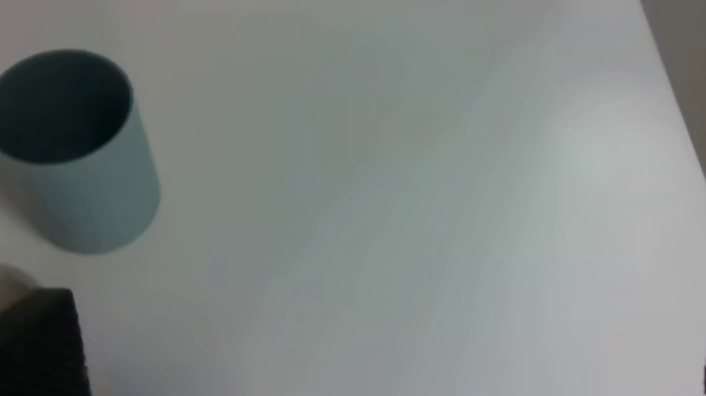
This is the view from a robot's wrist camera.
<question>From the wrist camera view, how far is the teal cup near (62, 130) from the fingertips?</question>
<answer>35.6 cm</answer>
